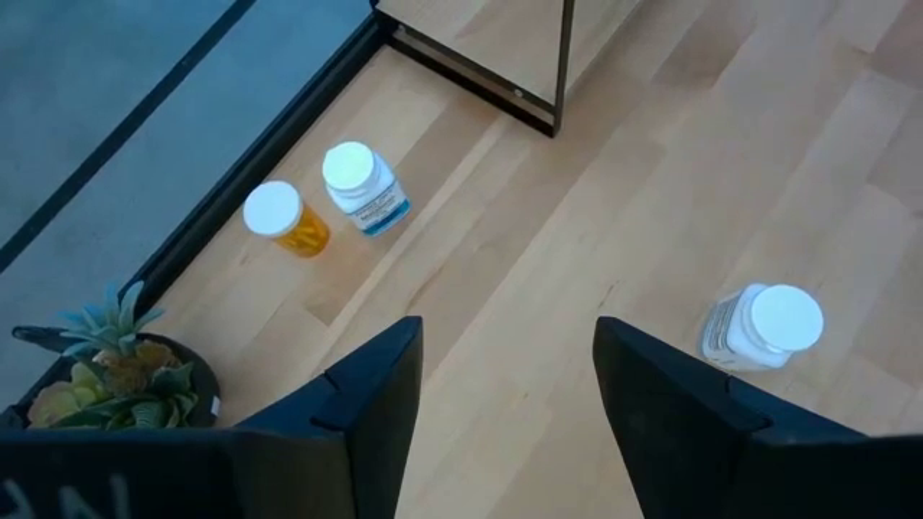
left or right from the jaws to the orange bottle located at (283, 218) = left
the orange bottle located at (283, 218) along-axis offset from fingertips (mm) = 244
